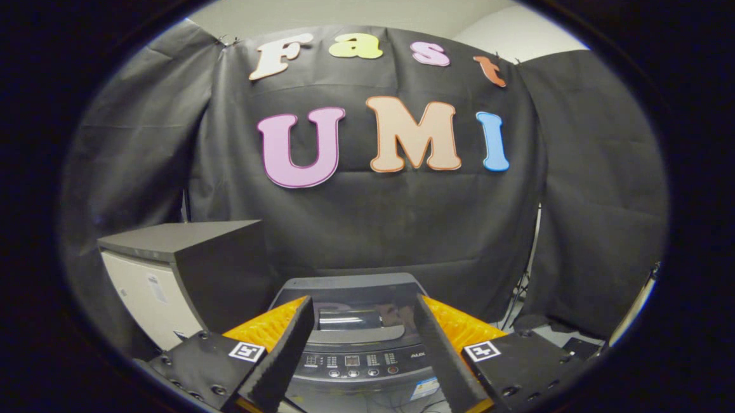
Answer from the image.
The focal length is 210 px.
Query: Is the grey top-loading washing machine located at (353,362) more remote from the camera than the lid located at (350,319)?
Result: no
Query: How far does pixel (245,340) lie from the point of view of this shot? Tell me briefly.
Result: Roughly 6.6 cm from the viewpoint.
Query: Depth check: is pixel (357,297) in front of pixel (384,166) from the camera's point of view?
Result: yes
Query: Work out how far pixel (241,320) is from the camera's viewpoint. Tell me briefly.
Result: I'd say 27.8 cm.
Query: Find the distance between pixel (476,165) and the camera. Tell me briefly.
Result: Approximately 68.2 cm.
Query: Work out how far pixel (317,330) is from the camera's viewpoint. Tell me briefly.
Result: The camera is 33.4 cm from pixel (317,330).
